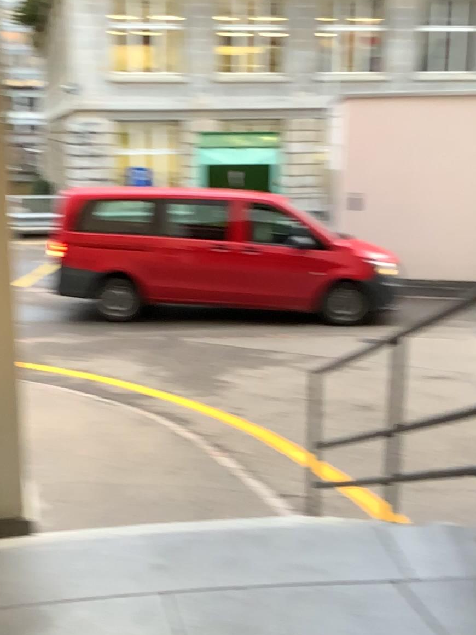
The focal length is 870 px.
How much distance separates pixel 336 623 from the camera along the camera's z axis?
2610 mm

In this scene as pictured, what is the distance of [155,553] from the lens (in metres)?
3.04

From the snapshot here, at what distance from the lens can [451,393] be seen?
146 inches

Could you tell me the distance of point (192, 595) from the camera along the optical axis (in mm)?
2760

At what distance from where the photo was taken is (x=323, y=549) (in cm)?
310

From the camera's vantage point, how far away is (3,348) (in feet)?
15.8

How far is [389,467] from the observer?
4.15 m

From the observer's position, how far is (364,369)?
4.60m
